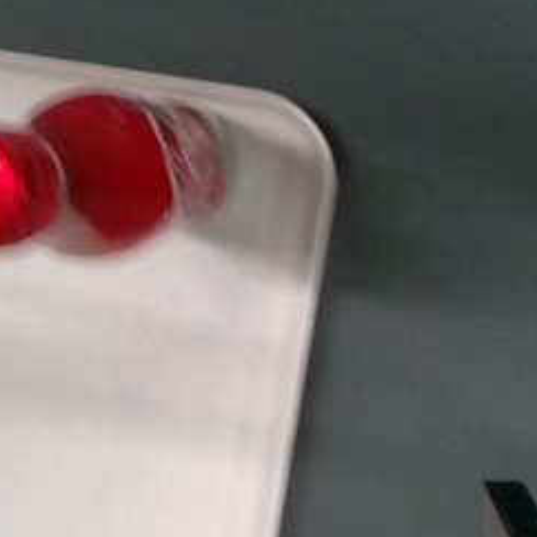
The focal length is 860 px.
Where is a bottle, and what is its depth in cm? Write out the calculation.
Position in the image: (96, 171)
Opposite edges: (57, 98), (79, 254)
Apparent size = sqrt((79 - 57)^2 + (254 - 98)^2) = 158 px
True size ≈ 4.8 cm
Distance = focal length * true size / apparent size = 860 * 4.8 / 158 = 26.1 cm
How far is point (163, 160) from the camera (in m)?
0.264
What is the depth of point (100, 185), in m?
0.244
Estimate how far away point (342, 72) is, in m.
0.361
